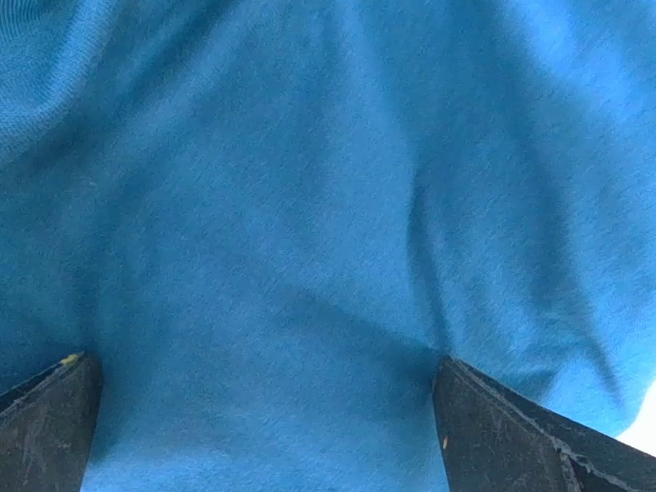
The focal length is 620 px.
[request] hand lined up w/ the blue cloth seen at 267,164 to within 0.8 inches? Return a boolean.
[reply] false
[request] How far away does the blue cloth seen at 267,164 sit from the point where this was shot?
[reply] Roughly 5.3 inches from the viewpoint.
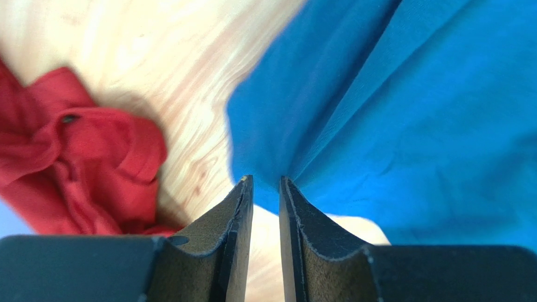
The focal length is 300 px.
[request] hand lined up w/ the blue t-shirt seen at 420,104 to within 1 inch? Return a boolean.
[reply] false
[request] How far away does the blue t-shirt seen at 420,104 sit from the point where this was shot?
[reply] Roughly 6.8 inches from the viewpoint.
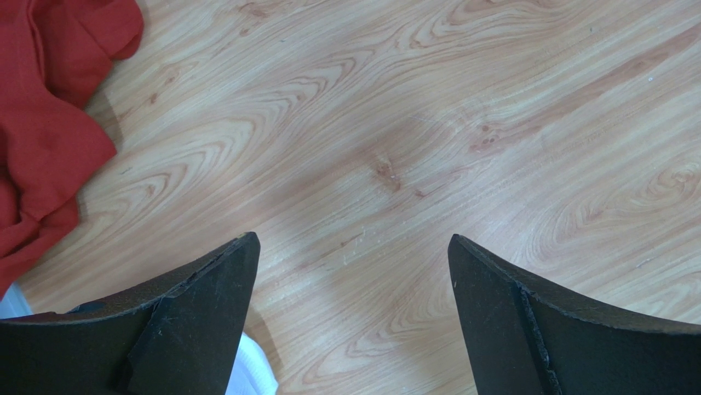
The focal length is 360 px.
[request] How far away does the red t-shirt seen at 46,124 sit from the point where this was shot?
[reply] Roughly 10.3 inches from the viewpoint.
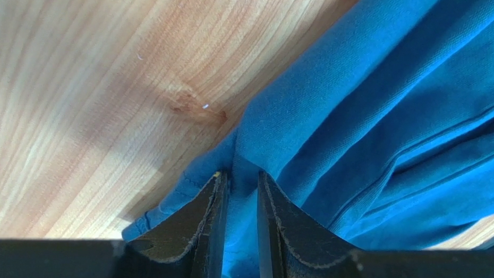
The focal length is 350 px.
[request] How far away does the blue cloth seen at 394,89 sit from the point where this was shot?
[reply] Roughly 5.3 inches from the viewpoint.
